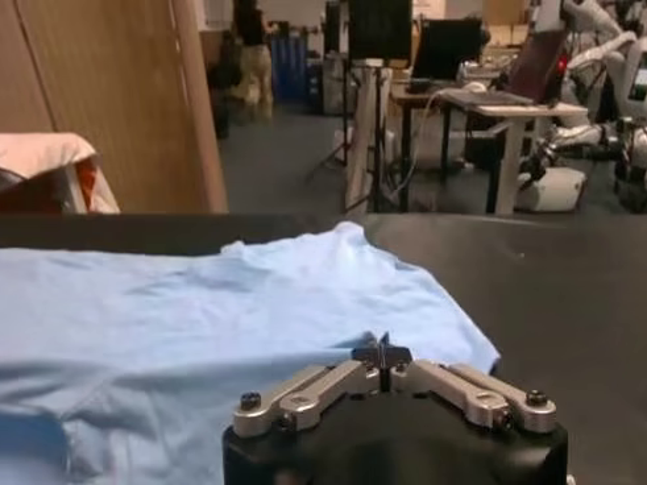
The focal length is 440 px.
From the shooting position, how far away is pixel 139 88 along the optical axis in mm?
2042

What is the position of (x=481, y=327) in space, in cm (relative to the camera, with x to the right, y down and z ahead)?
(14.6, 7.9, 39.0)

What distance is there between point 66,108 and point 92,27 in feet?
1.183

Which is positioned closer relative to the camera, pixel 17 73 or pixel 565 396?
pixel 565 396

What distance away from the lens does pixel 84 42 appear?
1.907 meters

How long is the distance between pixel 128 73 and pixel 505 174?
1.733 m

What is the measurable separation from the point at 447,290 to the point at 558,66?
1665mm

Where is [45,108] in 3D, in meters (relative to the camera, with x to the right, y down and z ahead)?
(-1.178, -0.568, 1.943)

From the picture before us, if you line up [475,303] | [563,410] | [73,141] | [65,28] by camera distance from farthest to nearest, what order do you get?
[65,28], [73,141], [475,303], [563,410]

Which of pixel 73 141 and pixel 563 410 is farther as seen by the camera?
pixel 73 141

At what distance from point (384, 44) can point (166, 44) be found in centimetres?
111.1

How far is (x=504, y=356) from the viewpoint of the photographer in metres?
0.351

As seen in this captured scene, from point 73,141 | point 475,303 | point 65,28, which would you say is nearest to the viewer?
point 475,303

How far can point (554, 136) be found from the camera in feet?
6.936

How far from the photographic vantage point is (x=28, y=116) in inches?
77.99

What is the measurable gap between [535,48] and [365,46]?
924 mm

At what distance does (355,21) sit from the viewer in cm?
242.3

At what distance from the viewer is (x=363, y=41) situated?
2.438 m

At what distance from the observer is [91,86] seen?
196.7 centimetres

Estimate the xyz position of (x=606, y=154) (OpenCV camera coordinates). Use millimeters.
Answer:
(990, -307, 1438)

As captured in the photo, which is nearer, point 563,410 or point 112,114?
point 563,410

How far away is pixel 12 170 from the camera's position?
1026mm

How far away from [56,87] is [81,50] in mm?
189
